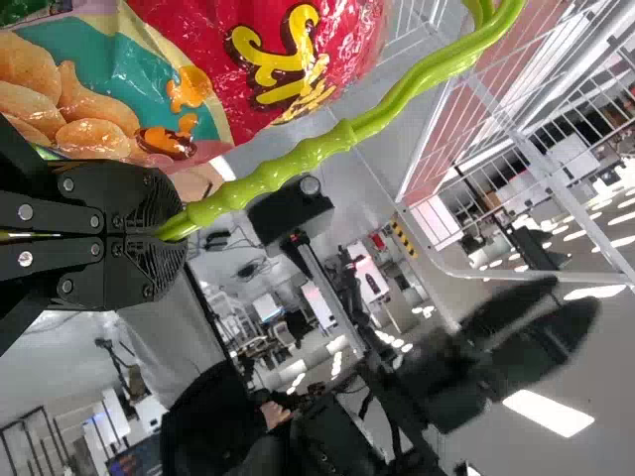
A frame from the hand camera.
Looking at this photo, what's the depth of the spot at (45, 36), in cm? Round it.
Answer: The depth is 14 centimetres.
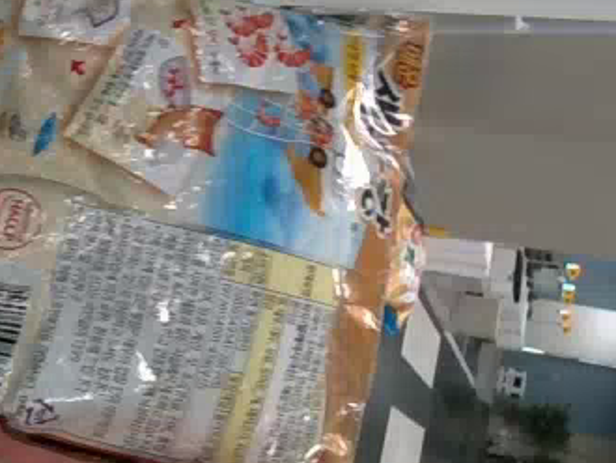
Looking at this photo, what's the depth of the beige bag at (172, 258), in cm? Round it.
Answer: The depth is 18 centimetres.
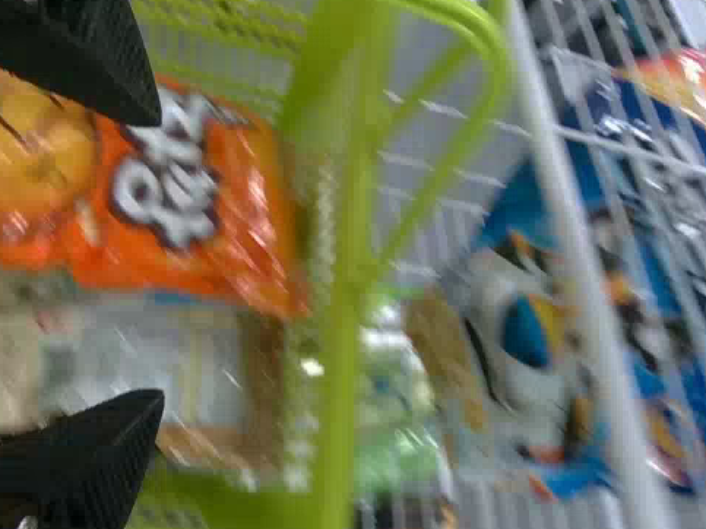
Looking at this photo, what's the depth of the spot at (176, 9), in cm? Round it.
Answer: The depth is 38 centimetres.
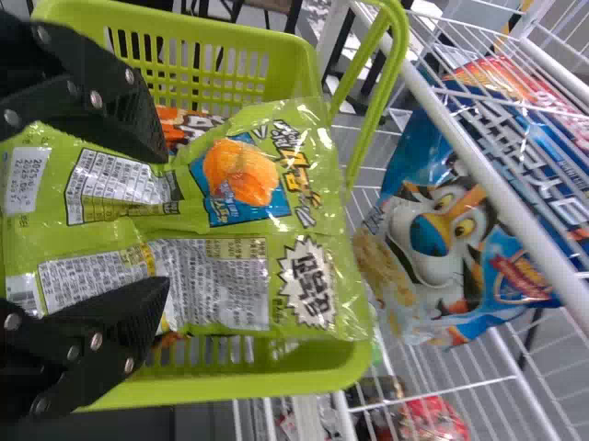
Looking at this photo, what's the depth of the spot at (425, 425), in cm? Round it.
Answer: The depth is 44 centimetres.
